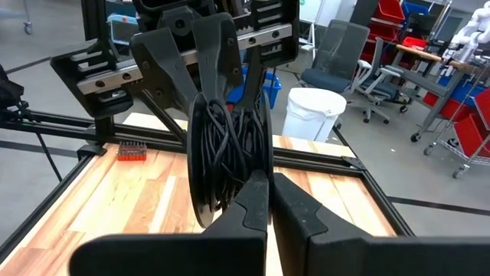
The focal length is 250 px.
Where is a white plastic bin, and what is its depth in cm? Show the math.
Location: (315, 104)
Edge pixels: (287, 109), (336, 118)
Apparent size = √((336 − 287)² + (118 − 109)²) = 50 px
Physical size ≈ 36.9 cm
Depth = focal length × physical size / apparent size = 250 × 36.9 / 50 = 184.5 cm
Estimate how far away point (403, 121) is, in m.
3.666
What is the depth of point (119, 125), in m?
0.683
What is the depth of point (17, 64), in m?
2.618
